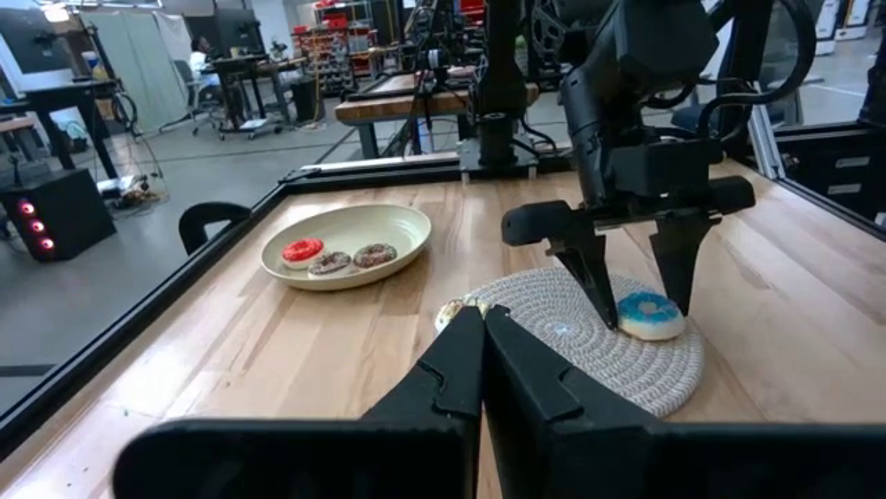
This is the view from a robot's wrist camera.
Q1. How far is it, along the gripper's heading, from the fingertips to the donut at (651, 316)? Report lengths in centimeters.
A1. 21.3

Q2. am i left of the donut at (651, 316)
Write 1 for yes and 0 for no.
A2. 1

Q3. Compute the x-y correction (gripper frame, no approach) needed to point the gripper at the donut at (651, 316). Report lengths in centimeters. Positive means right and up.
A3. 14.8, -10.9

